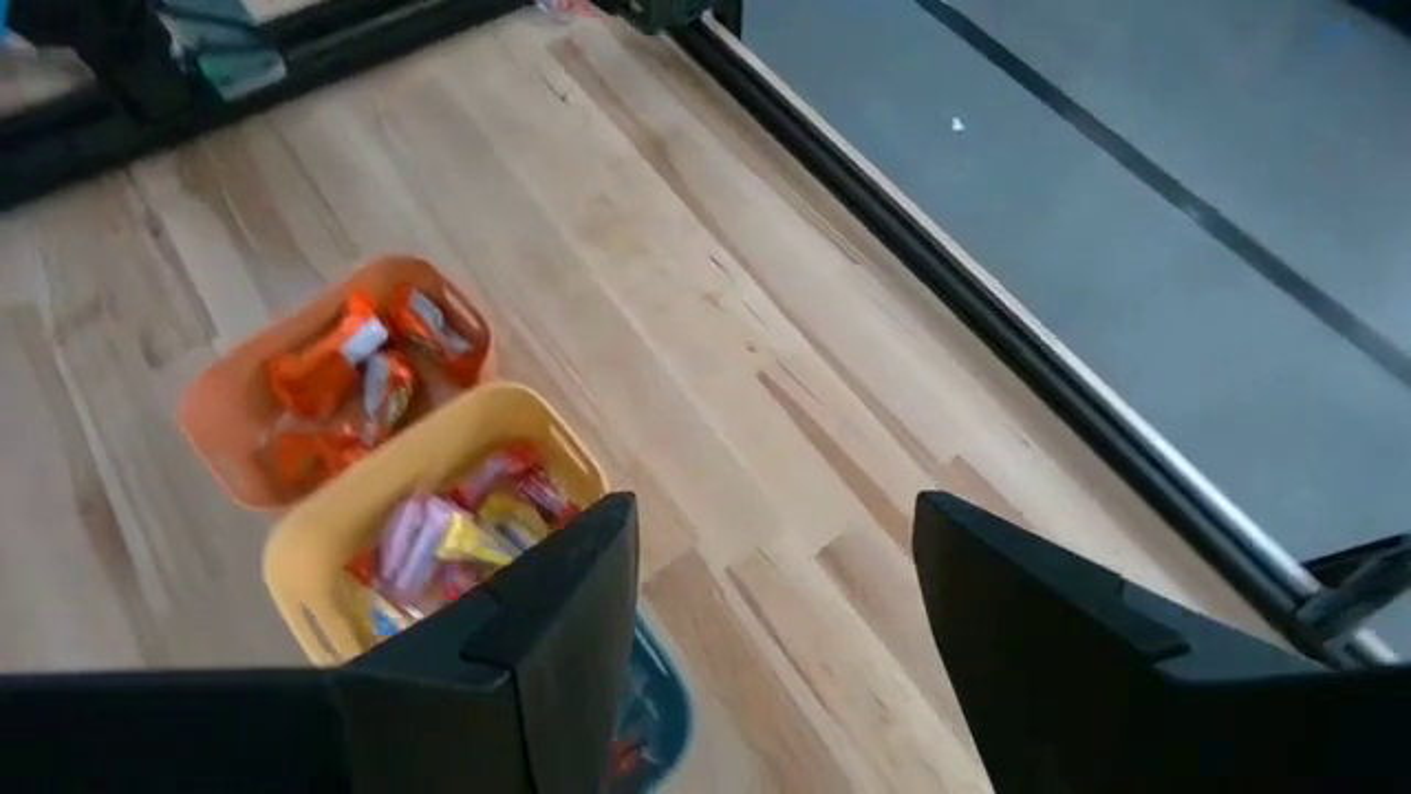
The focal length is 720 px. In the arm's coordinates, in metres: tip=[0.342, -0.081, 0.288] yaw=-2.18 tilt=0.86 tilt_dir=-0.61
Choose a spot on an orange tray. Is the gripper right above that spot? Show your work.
Orange tray: pixel (232, 411)
Spot straight below the gripper: (735, 711)
Offset right in the image ≈ -0.284 m
Offset up in the image ≈ 0.150 m
Image right, in the arm's axes = (cos(yaw), sin(yaw)) = (cos(-2.18), sin(-2.18)) = (-0.572, -0.820)
Image up, in the arm's axes = (-sin(yaw), cos(yaw)) = (0.820, -0.572)
Move = offset right × image right + offset up × image up = -0.284 × (-0.572, -0.820) + 0.150 × (0.820, -0.572) = (0.285, 0.147) m
Goal = tip + move = (0.342, -0.081) + (0.285, 0.147) = (0.627, 0.066) m
Distance to move = √(0.285² + 0.147²) = 0.321 m
Lined up (within 0.02 m)? 0.321 ≥ 0.02, so no
